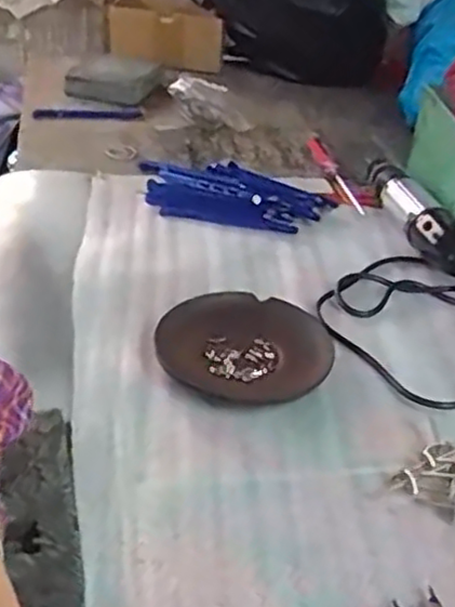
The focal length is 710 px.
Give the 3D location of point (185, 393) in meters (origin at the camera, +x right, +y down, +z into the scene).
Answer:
(-0.026, 0.055, 0.433)

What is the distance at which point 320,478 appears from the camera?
39.3 cm

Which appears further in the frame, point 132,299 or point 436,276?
point 436,276

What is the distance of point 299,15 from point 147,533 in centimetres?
75.5

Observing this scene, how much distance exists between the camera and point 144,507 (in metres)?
0.361

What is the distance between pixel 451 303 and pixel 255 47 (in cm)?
55.7

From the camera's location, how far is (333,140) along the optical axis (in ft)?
2.749

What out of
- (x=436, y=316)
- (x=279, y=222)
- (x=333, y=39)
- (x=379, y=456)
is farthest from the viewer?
(x=333, y=39)

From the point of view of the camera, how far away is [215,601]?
319 millimetres

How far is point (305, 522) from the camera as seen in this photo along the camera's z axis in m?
0.368

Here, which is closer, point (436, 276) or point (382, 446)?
point (382, 446)

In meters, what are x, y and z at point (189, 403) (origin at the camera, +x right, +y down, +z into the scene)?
(-0.023, 0.060, 0.429)

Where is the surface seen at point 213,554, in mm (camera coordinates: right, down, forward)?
(-7, 122, 341)

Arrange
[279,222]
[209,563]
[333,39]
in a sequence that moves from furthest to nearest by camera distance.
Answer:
[333,39]
[279,222]
[209,563]

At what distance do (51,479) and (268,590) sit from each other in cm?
12.0

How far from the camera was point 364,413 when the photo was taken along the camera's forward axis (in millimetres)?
443

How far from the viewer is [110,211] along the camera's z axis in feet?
2.004

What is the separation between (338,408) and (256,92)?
0.594 metres

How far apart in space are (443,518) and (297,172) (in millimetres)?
454

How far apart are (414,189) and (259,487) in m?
0.365

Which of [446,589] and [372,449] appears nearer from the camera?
[446,589]

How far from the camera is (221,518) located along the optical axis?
1.182 feet

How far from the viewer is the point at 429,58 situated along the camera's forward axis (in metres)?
0.862
